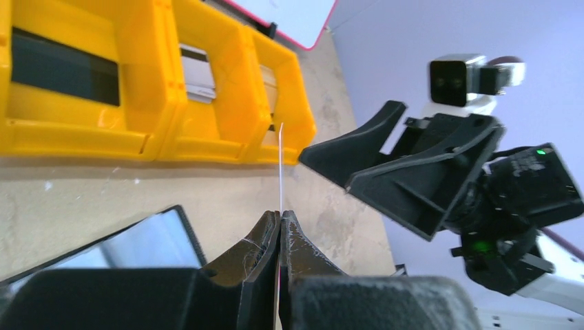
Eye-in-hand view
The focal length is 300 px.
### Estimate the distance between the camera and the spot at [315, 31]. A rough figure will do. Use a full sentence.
The spot at [315, 31] sits 629 mm from the camera.

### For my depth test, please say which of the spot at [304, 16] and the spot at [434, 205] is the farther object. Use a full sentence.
As for the spot at [304, 16] and the spot at [434, 205], the farther away is the spot at [304, 16].

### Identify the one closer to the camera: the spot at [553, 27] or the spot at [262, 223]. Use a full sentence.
Of the two, the spot at [553, 27] and the spot at [262, 223], the one nearest the camera is the spot at [262, 223].

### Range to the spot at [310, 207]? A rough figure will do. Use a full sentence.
The camera is separated from the spot at [310, 207] by 524 mm.

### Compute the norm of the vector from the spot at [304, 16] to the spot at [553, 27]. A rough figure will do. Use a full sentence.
The segment joining the spot at [304, 16] and the spot at [553, 27] has a length of 507 mm.

